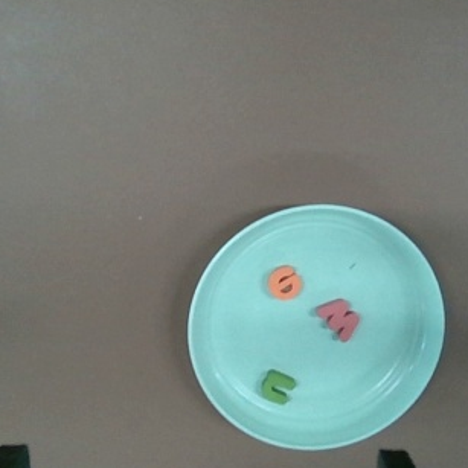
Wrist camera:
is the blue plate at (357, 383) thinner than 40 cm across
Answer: Yes
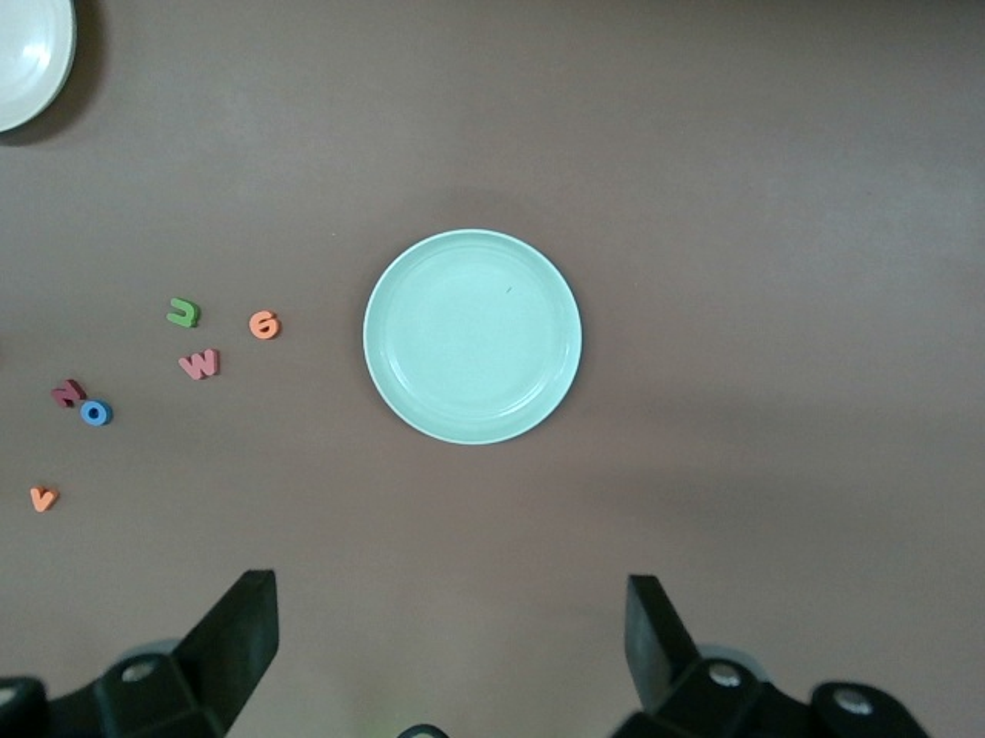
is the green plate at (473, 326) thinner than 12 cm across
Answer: No
